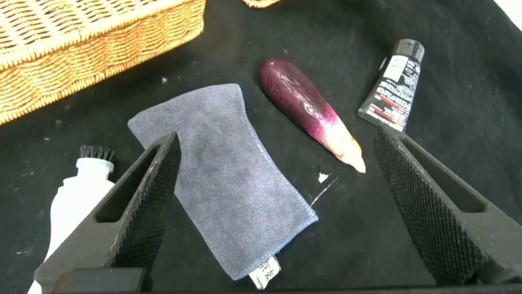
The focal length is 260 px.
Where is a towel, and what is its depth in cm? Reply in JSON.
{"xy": [220, 180], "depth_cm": 23.8}
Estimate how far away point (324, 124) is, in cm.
29.0
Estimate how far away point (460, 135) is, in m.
0.395
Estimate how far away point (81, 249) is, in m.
0.068
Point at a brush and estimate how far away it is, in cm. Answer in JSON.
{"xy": [69, 213], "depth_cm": 18.8}
